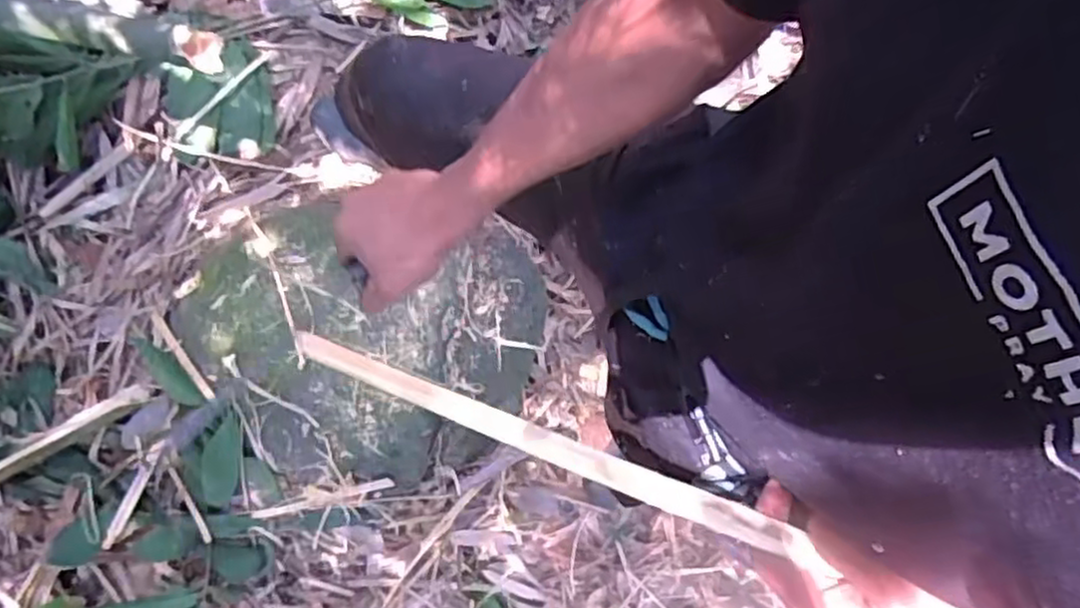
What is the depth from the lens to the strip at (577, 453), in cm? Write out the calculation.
Edge pixels: (298, 346), (817, 554)
Physical span across the line of sight ≈ 32.8 cm
Apparent span = √((817 − 298)² + (554 − 346)²) = 559 px
Focal length ≈ 720 px
Distance from the camera = focal length × physical span / apparent span = 720 × 32.8 / 559 = 42.2 cm
